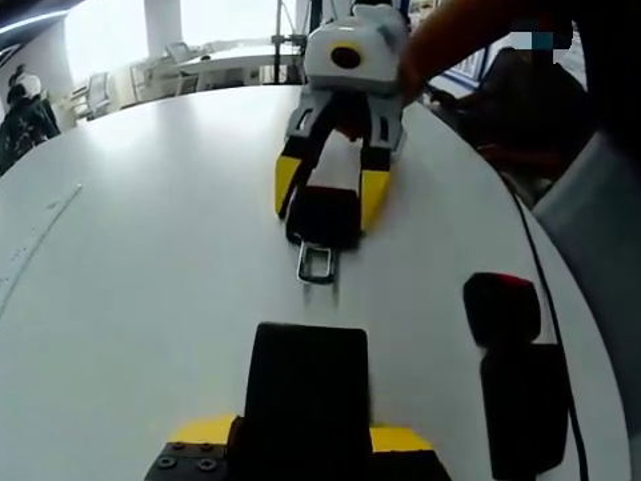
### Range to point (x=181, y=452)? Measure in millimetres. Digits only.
62

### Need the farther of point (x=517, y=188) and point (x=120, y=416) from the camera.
point (x=517, y=188)

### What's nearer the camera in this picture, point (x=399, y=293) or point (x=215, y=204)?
point (x=399, y=293)

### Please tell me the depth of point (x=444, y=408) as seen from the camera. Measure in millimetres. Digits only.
119

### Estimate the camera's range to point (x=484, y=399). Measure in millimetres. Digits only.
121

